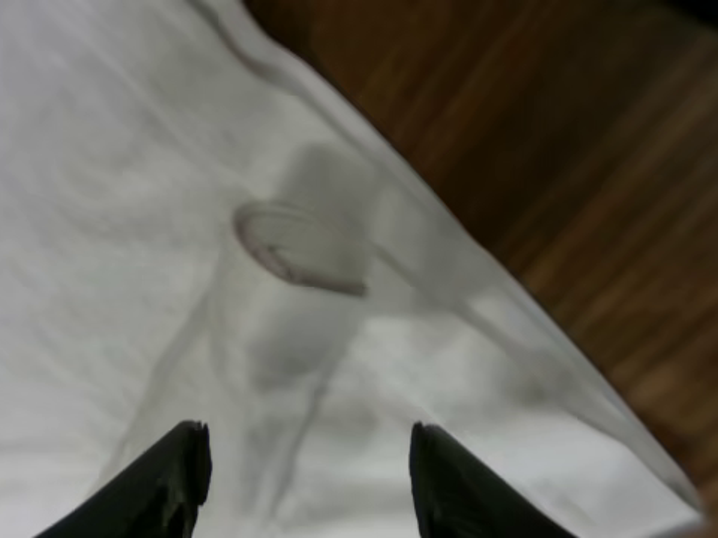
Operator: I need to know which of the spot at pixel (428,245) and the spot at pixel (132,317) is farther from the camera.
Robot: spot at pixel (132,317)
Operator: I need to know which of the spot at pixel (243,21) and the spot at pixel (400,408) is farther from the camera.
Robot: spot at pixel (400,408)
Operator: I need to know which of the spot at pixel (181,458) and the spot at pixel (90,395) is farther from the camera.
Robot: spot at pixel (90,395)
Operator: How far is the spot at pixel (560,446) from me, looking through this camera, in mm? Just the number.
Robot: 119
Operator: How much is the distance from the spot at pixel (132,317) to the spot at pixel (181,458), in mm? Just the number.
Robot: 74
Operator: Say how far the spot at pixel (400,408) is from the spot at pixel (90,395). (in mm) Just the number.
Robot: 104
